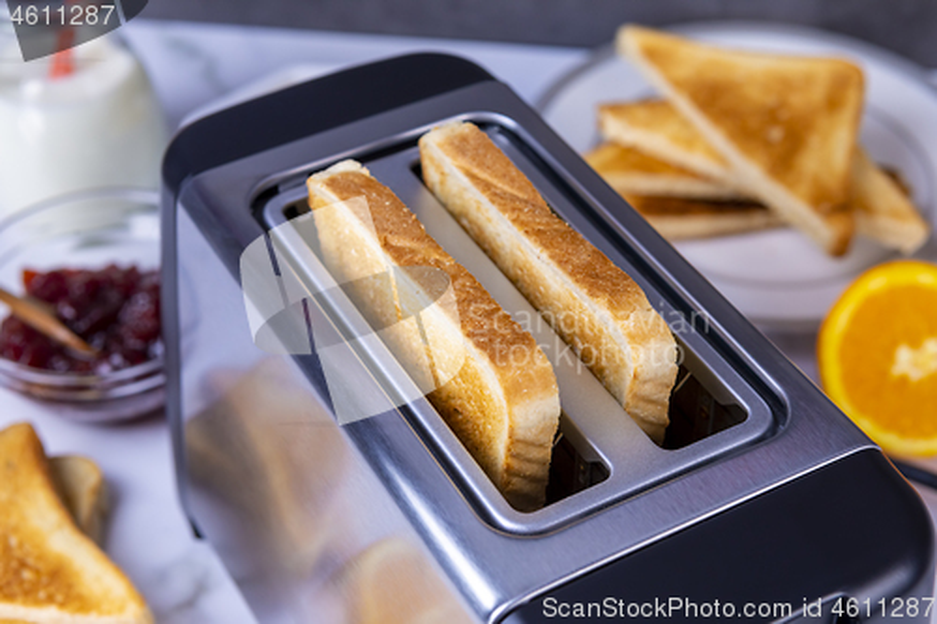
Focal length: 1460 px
what length is the toast slice at (x=473, y=330)
Reply in plain English. Answer: The overall length of the toast slice at (x=473, y=330) works out to 100 mm.
How far into the scene is the toast slice at (x=473, y=330), counting from the camera? Reply in plain English. Answer: Along the camera's viewing axis, the toast slice at (x=473, y=330) is 362 mm out.
